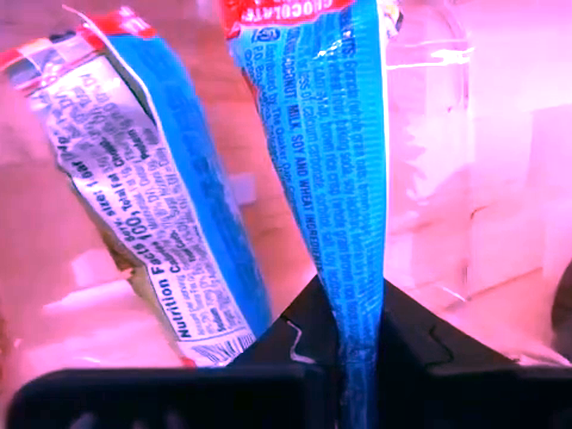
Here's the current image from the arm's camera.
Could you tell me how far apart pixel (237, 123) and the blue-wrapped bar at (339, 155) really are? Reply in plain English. My estimate is 2.2 inches.
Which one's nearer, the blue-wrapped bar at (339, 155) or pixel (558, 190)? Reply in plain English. Pretty sure it's the blue-wrapped bar at (339, 155).
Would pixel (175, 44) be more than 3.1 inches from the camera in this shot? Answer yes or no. yes
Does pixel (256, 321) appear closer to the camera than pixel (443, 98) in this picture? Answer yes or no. yes
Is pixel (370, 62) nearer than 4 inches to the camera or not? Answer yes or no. yes
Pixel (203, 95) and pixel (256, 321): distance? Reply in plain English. They're about 2.5 inches apart.
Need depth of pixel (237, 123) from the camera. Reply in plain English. Somewhere near 4.6 inches.
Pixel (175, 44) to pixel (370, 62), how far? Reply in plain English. Roughly 2.5 inches.
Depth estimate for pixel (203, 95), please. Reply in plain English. 4.4 inches, roughly.
